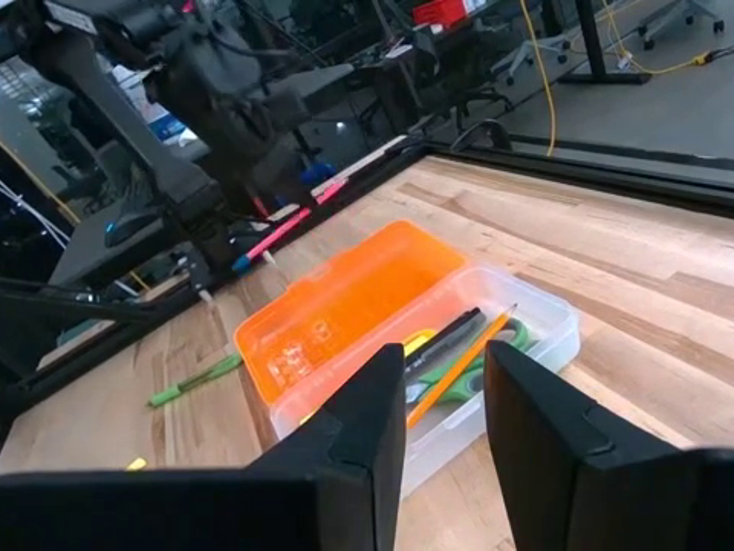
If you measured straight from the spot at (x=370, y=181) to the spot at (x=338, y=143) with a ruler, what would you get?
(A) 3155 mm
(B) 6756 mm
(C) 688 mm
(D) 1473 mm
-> (A) 3155 mm
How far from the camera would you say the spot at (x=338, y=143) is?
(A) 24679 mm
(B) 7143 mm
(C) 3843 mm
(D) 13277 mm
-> (C) 3843 mm
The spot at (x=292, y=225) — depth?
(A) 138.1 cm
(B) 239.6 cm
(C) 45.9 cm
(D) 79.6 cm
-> (D) 79.6 cm
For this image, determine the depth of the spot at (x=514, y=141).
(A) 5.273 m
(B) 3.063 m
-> (B) 3.063 m
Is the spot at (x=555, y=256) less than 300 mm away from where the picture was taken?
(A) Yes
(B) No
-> (B) No
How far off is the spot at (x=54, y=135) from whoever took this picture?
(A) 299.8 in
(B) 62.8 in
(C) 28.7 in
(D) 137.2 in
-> (D) 137.2 in
